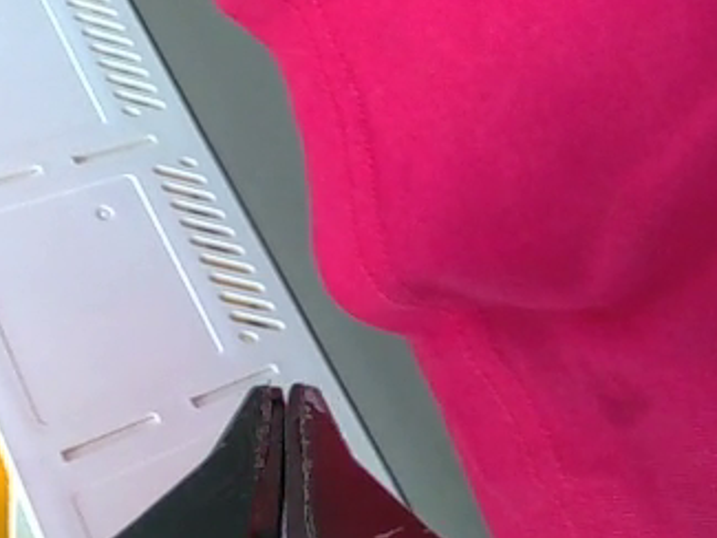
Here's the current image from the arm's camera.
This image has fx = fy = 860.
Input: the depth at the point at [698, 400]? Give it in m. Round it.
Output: 0.14 m, roughly.
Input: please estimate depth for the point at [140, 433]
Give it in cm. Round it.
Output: The camera is 21 cm from the point at [140, 433].
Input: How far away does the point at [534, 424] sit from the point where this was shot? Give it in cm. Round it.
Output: 17 cm, roughly.
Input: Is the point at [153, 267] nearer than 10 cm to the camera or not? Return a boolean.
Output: false
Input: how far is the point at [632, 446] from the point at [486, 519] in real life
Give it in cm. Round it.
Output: Around 5 cm.
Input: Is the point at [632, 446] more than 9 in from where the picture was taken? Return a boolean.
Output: false
